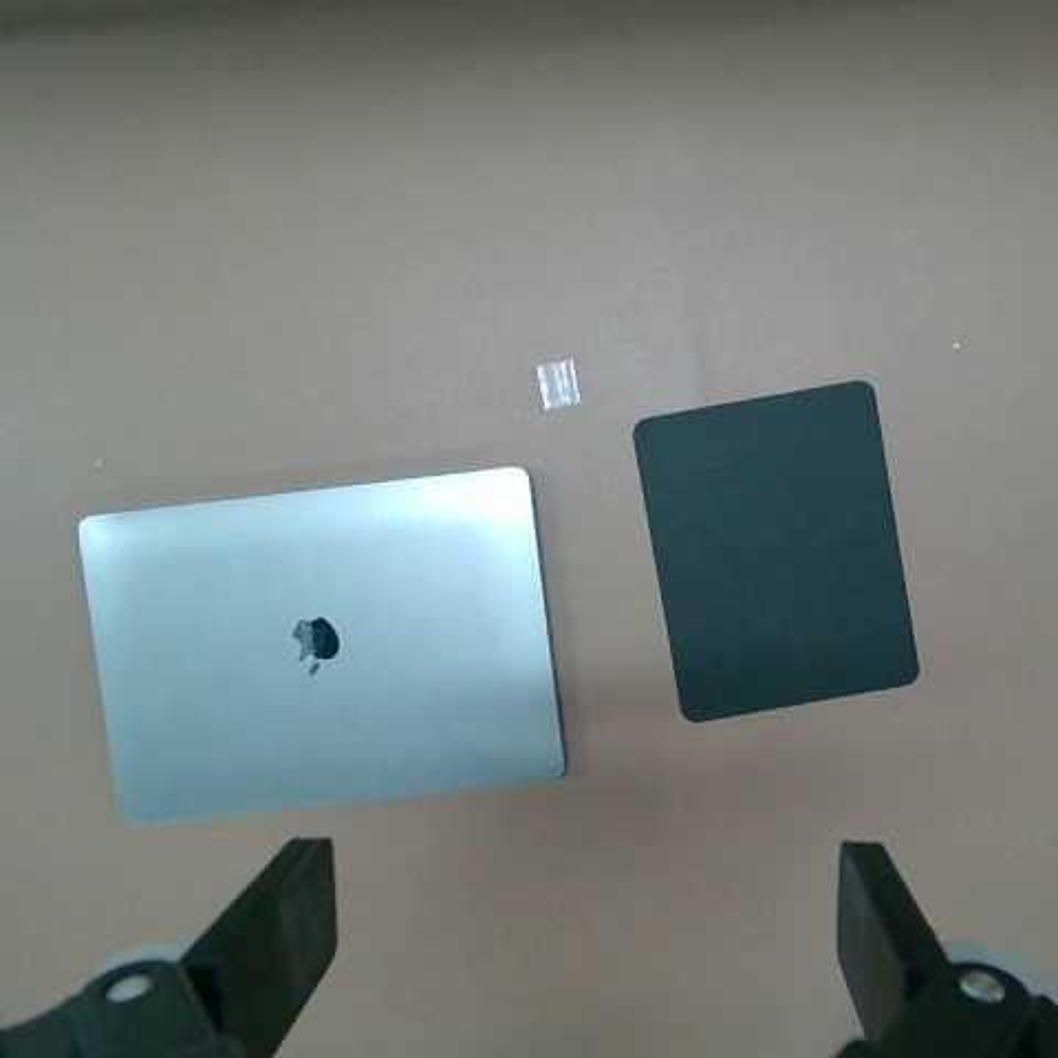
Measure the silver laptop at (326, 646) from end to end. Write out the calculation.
Real span ≈ 30.5 cm
Endpoints: (99, 673), (546, 621)
Span in the image = sqrt((546 - 99)^2 + (673 - 621)^2) = 450 px
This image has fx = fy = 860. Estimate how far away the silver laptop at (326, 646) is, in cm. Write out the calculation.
Depth = focal length * real span / span in the image = 860 * 30.5 / 450 = 58.3 cm
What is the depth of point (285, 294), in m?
0.57
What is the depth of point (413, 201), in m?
0.56
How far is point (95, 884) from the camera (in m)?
0.59
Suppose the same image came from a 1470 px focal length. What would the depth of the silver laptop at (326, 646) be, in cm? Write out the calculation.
Depth = focal length * real span / span in the image = 1470 * 30.5 / 450 = 99.6 cm
